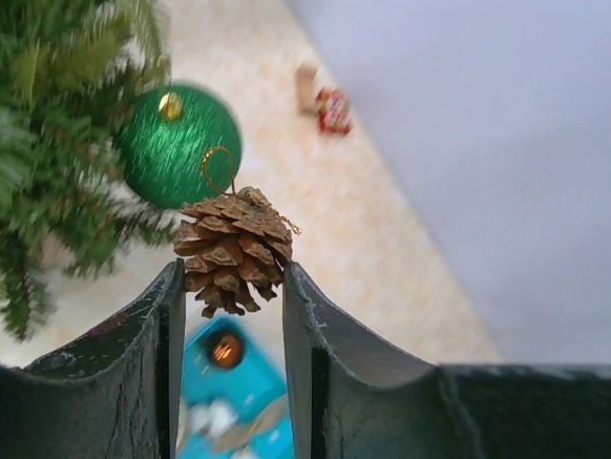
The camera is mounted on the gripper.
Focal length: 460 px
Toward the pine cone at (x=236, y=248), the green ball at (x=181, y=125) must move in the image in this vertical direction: down.
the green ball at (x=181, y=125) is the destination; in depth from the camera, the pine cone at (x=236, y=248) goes farther
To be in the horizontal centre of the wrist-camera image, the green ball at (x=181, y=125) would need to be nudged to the right.
